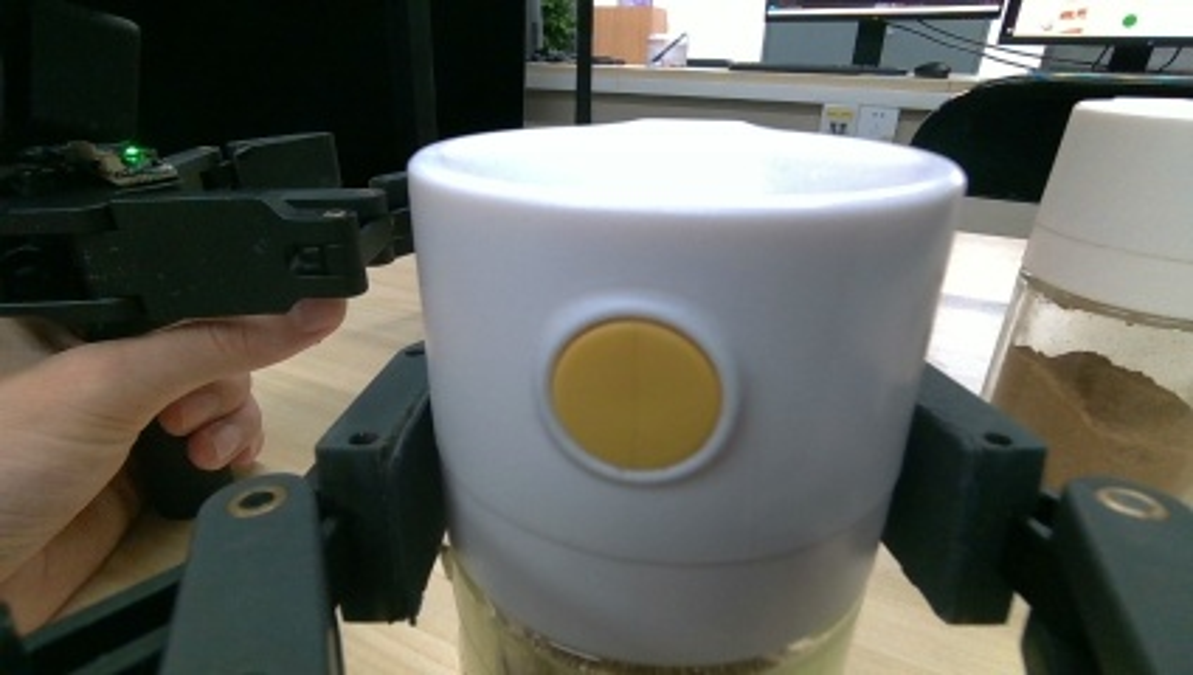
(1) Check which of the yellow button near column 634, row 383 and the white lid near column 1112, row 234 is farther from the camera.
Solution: The white lid.
